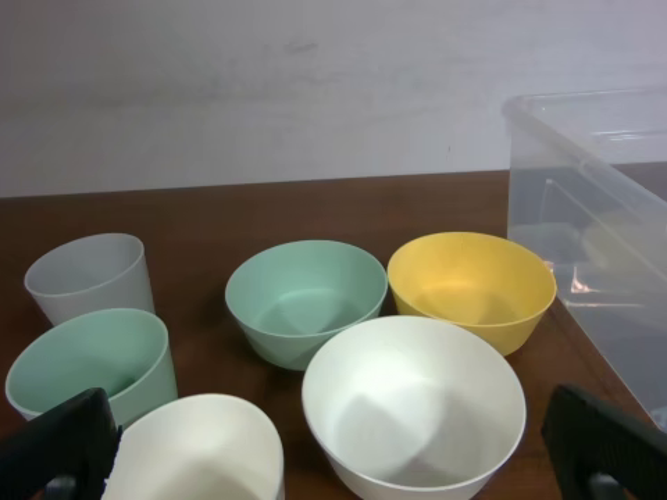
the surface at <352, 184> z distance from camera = 601 millimetres
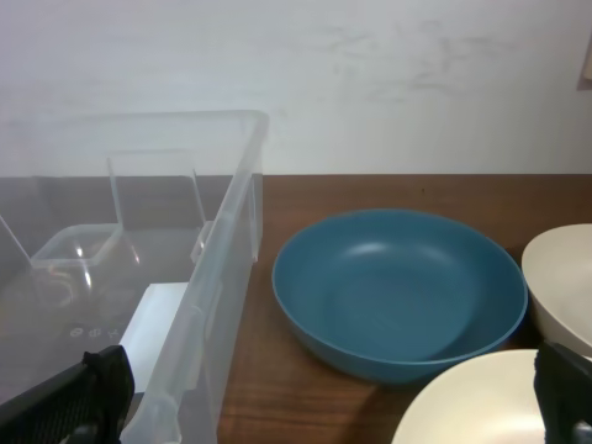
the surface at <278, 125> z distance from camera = 589 millimetres
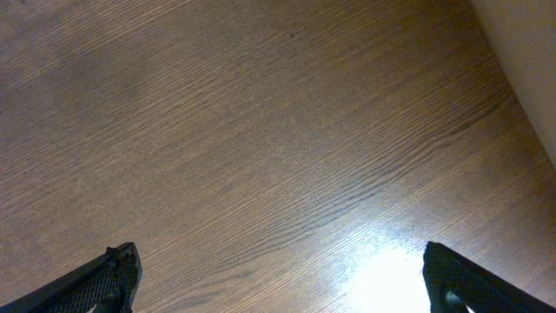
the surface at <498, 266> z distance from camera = 325 millimetres
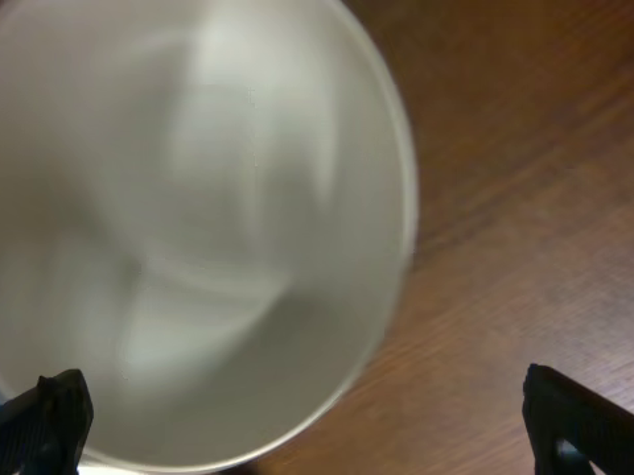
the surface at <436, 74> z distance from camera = 178 millimetres
